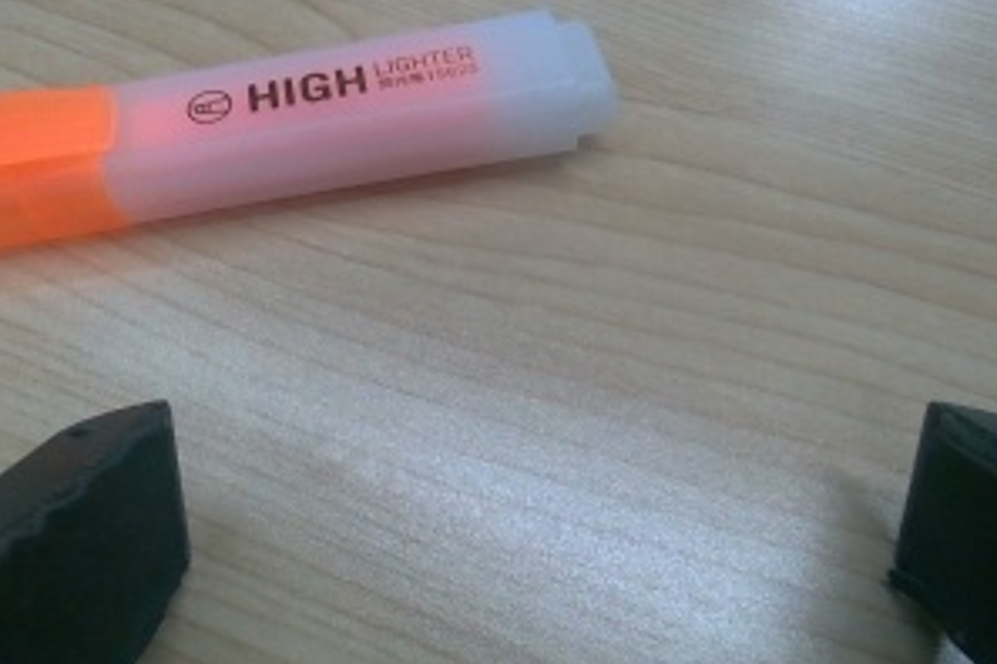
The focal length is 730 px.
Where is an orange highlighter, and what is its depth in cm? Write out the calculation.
Position in the image: (219, 135)
Edges: (210, 69), (232, 205)
Apparent size = √((232 − 210)² + (205 − 69)²) = 138 px
Physical size ≈ 2.3 cm
Distance from the camera = focal length × physical size / apparent size = 730 × 2.3 / 138 = 12.2 cm
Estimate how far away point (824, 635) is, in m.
0.094
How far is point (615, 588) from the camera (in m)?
0.096
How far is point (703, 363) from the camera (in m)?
0.110
